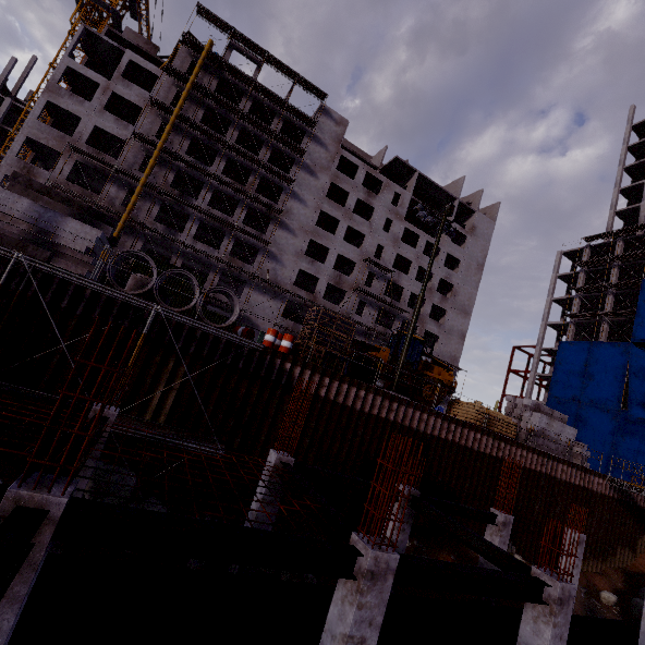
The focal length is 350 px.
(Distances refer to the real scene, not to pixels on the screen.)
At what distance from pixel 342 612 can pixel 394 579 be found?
1072mm

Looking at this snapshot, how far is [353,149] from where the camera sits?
178ft

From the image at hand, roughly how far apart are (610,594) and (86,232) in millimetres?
33346

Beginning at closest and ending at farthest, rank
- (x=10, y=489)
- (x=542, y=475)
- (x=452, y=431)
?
1. (x=10, y=489)
2. (x=452, y=431)
3. (x=542, y=475)

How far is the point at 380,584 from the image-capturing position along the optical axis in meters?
5.71

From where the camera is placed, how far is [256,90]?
39322mm

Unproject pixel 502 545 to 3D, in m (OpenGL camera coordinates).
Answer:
(7.05, -8.72, -13.90)

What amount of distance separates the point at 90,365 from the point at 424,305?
4820 centimetres

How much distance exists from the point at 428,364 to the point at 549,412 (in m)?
9.61

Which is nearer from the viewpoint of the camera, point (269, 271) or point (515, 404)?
point (515, 404)

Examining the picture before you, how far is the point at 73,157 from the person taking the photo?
31.9 m

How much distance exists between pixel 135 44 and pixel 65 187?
20978 millimetres

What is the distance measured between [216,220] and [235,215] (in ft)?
7.86

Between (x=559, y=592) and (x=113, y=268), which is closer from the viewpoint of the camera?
(x=559, y=592)

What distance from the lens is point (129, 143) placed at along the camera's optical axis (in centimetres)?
3396

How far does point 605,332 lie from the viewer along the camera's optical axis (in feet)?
150

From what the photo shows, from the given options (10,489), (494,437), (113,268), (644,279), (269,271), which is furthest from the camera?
(644,279)

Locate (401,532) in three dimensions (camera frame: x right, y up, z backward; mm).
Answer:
(2666, -7091, -11914)

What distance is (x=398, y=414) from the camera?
17540 millimetres

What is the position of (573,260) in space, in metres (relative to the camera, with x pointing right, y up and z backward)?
(40.11, 9.89, -56.89)

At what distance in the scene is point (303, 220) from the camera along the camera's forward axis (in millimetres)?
41622

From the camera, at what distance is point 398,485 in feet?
19.7

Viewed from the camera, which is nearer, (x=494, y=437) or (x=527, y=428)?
(x=494, y=437)
